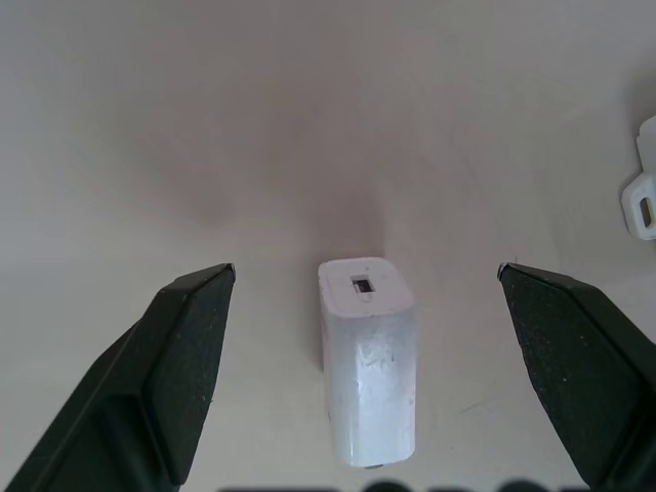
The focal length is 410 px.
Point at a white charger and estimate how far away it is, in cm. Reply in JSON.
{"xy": [367, 371], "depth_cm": 10.7}
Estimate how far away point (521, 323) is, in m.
0.094
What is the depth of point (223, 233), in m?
0.122
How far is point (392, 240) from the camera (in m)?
0.131
